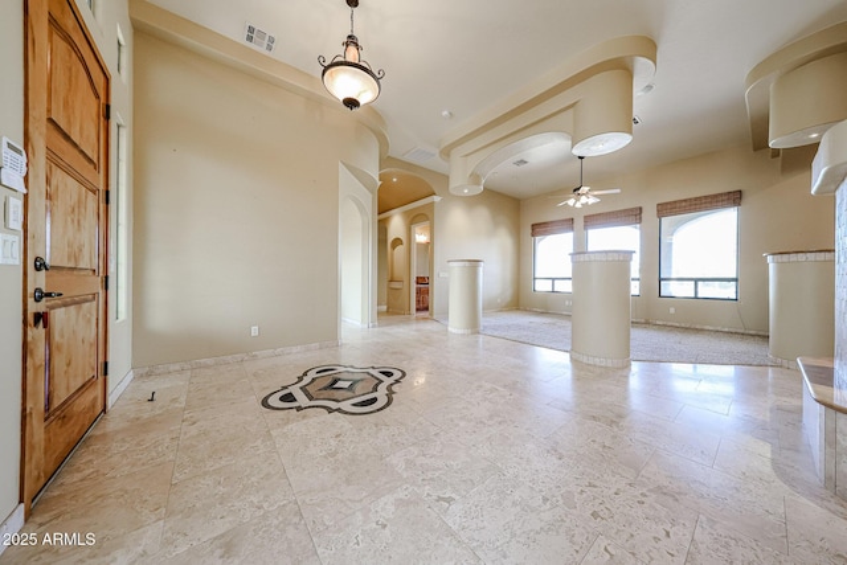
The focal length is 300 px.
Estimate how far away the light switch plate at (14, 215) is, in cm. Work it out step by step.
Opposite edges: (13, 196), (13, 229)
Actual span ≈ 13.5 cm
Apparent span = 229 − 196 = 33 px
Distance = focal length × actual span ÷ apparent span = 300 × 13.5 ÷ 33 = 122.7 cm
